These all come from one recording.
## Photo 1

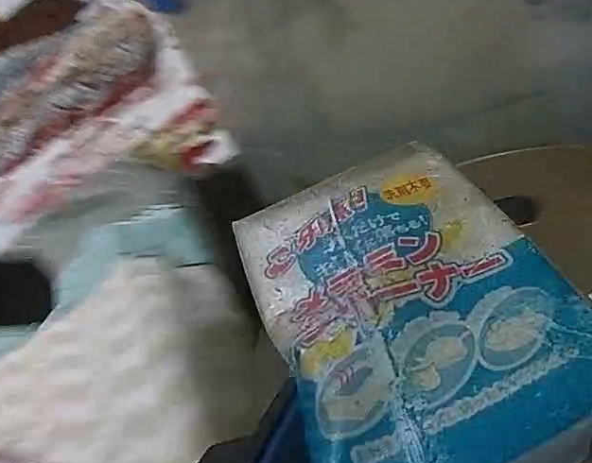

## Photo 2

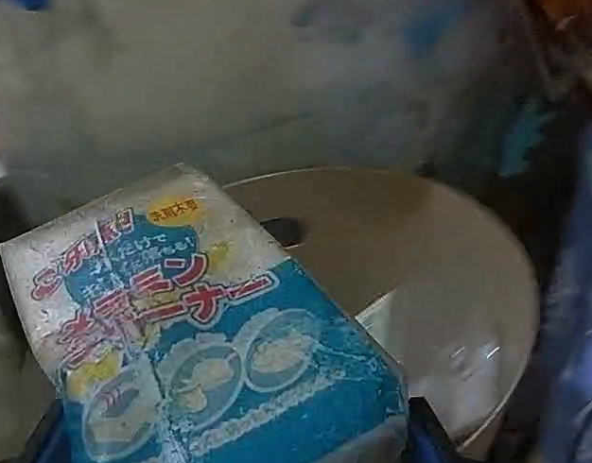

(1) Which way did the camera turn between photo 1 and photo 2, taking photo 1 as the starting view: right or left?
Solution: right
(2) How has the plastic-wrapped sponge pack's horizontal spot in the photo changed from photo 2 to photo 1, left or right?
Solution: right
